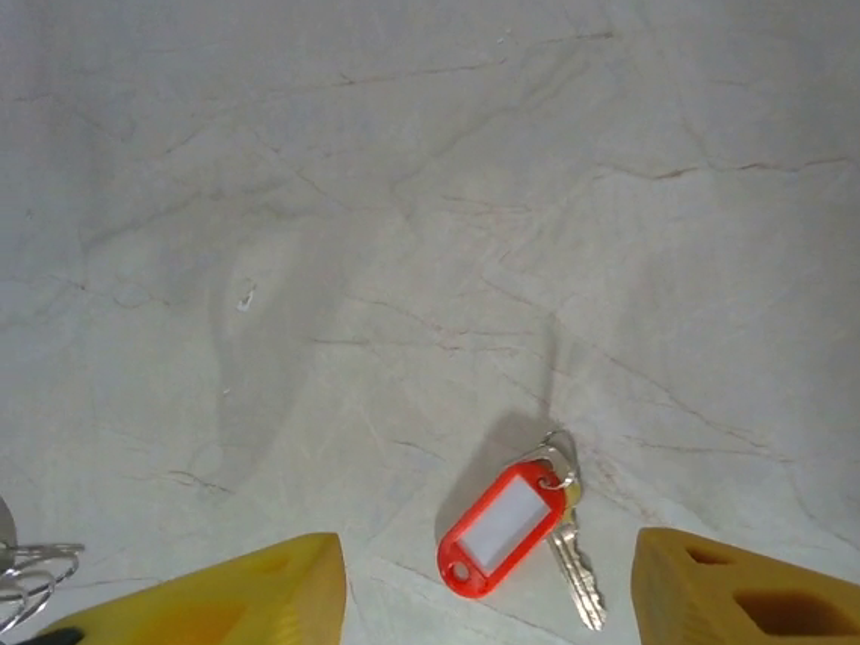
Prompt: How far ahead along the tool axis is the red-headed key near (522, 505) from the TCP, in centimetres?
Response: 7.3 cm

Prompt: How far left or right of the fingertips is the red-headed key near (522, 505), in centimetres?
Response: Right by 1.2 cm

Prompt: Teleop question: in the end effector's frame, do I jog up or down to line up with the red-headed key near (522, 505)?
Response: Down

